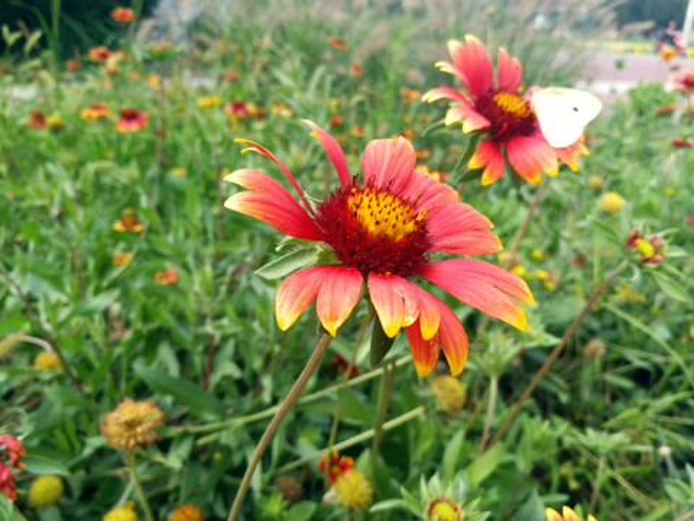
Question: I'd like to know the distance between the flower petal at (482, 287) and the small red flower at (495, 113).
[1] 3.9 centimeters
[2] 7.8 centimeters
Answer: 2

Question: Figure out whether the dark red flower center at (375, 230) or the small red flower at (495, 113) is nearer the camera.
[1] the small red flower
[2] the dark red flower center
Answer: 2

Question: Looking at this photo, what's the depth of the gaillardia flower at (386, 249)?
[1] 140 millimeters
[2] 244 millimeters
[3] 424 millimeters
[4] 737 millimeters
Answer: 1

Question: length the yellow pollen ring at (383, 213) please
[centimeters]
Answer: 1.7 centimeters

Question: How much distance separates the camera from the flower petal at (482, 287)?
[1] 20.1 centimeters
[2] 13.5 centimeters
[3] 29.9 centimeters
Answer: 2

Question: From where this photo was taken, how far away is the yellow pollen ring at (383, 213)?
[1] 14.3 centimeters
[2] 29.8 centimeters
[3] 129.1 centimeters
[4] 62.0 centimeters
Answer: 1

